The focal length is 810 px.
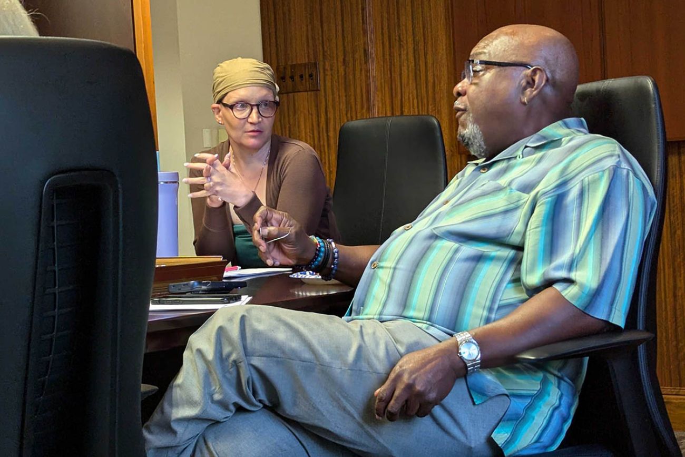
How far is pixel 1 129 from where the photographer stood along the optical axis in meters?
0.73

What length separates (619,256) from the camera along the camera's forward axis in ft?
4.43

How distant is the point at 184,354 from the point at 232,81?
164 cm

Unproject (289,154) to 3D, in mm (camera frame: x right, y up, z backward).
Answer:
(-182, 252, -2746)

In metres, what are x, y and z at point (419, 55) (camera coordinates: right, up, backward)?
(0.37, 0.83, -3.87)

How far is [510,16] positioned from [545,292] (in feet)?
7.77

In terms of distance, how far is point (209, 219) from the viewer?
2.53 metres

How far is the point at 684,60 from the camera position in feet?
9.99

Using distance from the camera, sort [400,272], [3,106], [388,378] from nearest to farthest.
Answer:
[3,106] → [388,378] → [400,272]

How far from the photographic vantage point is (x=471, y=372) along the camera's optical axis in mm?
1304

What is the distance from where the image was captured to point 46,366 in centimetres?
84

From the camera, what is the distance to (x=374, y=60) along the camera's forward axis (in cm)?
400

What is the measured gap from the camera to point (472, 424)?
128 cm

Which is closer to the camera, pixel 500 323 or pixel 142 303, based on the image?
pixel 142 303

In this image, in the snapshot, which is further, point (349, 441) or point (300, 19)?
point (300, 19)

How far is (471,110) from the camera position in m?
1.87

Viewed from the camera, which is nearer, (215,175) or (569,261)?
(569,261)

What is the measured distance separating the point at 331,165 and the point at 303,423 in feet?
9.67

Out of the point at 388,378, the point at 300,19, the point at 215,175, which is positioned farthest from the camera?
the point at 300,19

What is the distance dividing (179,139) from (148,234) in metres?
3.29

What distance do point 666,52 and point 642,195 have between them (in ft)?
6.38

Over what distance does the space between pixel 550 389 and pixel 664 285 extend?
196 cm

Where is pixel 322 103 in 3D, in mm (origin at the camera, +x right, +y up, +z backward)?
(-102, 645, -4145)
